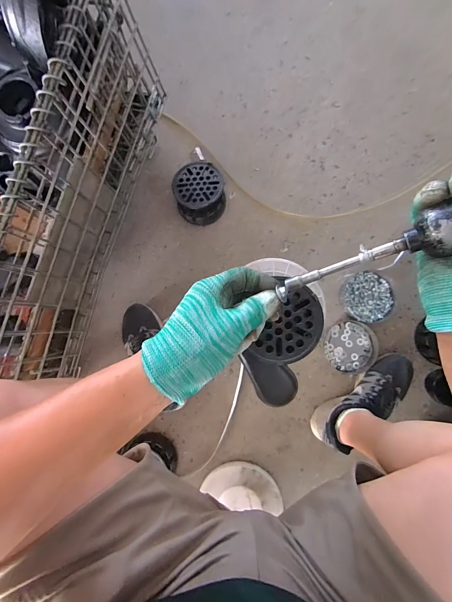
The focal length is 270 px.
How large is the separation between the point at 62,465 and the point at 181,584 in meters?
0.202

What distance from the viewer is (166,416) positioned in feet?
2.372

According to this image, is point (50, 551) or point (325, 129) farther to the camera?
point (325, 129)

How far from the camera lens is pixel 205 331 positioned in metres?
0.222

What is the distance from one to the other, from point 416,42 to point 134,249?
93.1cm

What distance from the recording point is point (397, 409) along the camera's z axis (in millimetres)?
625

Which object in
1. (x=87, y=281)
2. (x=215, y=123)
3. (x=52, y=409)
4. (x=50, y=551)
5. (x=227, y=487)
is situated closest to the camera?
(x=52, y=409)

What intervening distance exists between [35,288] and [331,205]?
70.2 cm

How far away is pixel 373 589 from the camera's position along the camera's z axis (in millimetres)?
287

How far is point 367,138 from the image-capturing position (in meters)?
0.732

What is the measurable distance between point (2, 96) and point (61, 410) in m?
0.493

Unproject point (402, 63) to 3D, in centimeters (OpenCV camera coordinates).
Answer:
(47.8, -64.7, 73.4)

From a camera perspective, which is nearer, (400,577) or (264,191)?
(400,577)

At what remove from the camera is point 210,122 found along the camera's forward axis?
2.521 ft

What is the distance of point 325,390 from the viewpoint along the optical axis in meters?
0.699

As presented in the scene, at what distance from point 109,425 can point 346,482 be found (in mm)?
356

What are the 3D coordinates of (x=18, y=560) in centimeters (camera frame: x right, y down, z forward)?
(-19.4, 24.3, 25.3)

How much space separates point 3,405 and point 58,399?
0.147m

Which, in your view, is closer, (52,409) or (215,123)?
(52,409)

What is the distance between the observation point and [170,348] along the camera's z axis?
0.723 ft

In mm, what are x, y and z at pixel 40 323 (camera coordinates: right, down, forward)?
(-336, 41, 491)

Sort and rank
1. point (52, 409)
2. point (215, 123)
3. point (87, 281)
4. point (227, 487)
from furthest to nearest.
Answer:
point (215, 123), point (227, 487), point (87, 281), point (52, 409)

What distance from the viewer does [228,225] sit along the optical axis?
2.434 ft
